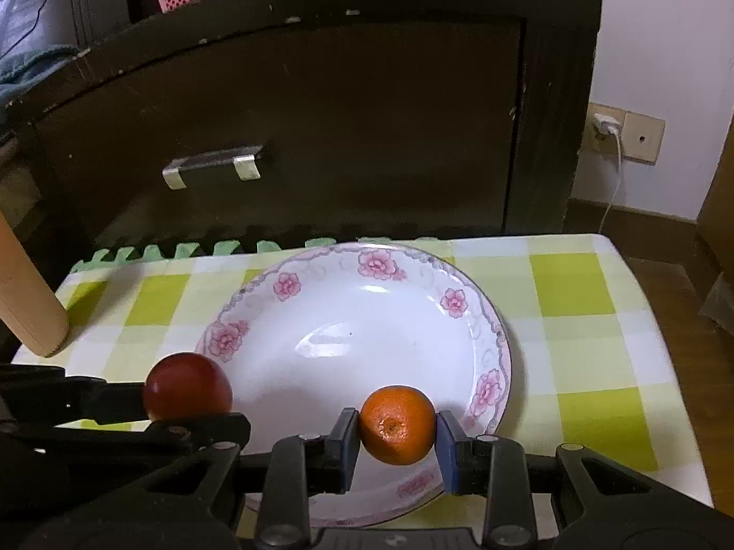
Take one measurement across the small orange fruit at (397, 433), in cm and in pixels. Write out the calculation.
True size ≈ 2.9 cm
Edge pixels: (397, 385), (397, 465)
Size in the image = 465 − 385 = 80 px
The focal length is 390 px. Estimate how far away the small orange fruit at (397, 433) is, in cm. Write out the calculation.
Depth = focal length × true size ÷ size in the image = 390 × 2.9 ÷ 80 = 14.1 cm
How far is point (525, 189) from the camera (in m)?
0.260
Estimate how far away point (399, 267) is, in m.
0.254
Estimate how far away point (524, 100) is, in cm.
20.9
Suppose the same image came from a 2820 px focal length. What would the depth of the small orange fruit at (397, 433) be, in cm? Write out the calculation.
Depth = focal length × true size ÷ size in the image = 2820 × 2.9 ÷ 80 = 102.2 cm
